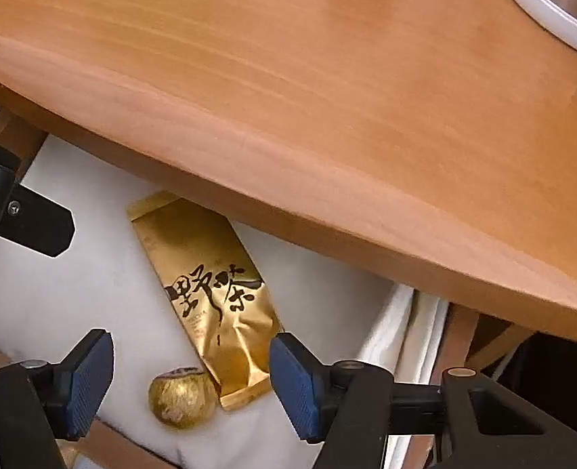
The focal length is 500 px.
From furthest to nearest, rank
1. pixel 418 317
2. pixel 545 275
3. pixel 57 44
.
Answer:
pixel 418 317 > pixel 57 44 > pixel 545 275

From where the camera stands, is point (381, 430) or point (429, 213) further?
point (429, 213)

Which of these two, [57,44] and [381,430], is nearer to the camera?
[381,430]

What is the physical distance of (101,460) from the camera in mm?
165

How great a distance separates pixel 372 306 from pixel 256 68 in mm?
173

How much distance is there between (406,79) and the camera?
0.23 metres

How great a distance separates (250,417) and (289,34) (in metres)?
0.22

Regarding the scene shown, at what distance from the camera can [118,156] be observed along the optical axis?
0.699 ft

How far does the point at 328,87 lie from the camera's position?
219mm

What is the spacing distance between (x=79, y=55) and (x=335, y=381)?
0.639ft

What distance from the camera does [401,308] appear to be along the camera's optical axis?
0.26 m

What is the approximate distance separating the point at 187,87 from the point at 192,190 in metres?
0.05

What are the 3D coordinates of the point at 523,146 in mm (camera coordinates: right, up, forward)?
(110, 38, 214)

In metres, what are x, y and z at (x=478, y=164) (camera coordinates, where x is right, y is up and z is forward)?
(0.082, 0.029, 0.205)

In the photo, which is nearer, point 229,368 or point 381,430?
point 381,430

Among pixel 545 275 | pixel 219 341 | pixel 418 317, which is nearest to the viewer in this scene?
pixel 545 275

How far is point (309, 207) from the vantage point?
7.59 inches

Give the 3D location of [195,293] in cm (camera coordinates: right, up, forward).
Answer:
(-5.6, -3.6, 30.4)

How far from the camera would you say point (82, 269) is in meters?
0.32

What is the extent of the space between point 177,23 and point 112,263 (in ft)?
0.56

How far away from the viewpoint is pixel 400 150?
20.4cm

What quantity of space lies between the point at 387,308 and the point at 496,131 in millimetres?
106

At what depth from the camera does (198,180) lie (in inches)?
7.89
